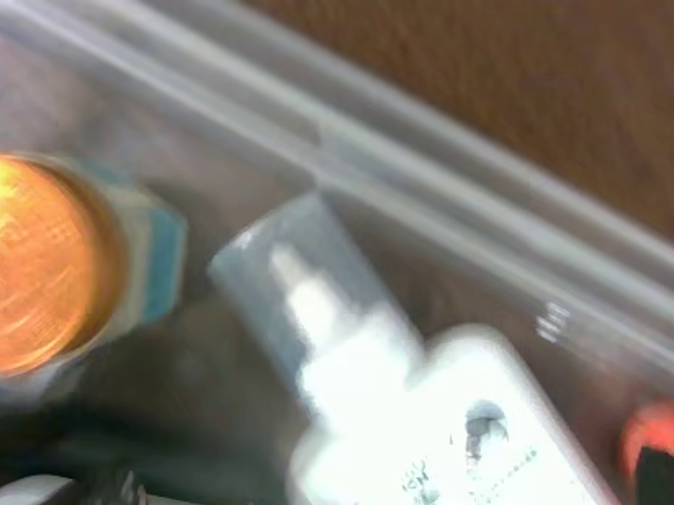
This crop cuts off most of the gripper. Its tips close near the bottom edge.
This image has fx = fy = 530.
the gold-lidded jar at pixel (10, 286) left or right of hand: left
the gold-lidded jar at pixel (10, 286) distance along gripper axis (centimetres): 1.2
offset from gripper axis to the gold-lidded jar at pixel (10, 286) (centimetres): left 6.3 / up 3.4
